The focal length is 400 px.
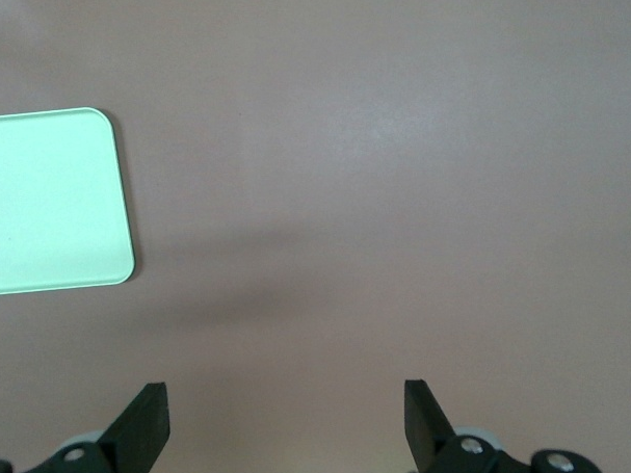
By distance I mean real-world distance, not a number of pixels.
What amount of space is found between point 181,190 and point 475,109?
449 mm

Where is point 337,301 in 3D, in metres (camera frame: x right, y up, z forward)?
(0.034, -0.102, 0.627)

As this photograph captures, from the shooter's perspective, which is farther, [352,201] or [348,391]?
[348,391]

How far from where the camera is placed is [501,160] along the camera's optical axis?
593 mm

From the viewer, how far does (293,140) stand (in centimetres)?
59.1

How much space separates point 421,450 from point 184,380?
0.603 m

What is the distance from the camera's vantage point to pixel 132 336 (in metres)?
0.639

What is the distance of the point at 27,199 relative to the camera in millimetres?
603

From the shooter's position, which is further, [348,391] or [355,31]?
[348,391]

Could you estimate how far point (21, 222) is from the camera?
1.994ft

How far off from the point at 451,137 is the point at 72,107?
21.97 inches

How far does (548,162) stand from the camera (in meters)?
0.592

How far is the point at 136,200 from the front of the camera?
606 millimetres

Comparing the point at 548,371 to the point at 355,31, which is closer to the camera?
the point at 355,31

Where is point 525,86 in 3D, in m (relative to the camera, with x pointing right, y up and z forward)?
(0.301, 0.215, 0.577)

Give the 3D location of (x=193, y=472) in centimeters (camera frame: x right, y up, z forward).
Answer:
(-20.8, -40.3, 67.5)

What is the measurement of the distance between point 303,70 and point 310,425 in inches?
21.95

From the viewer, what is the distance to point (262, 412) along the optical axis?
0.657 meters

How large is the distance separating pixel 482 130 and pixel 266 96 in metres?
0.318

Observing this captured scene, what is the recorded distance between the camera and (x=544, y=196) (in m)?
0.600

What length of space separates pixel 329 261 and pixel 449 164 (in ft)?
0.753
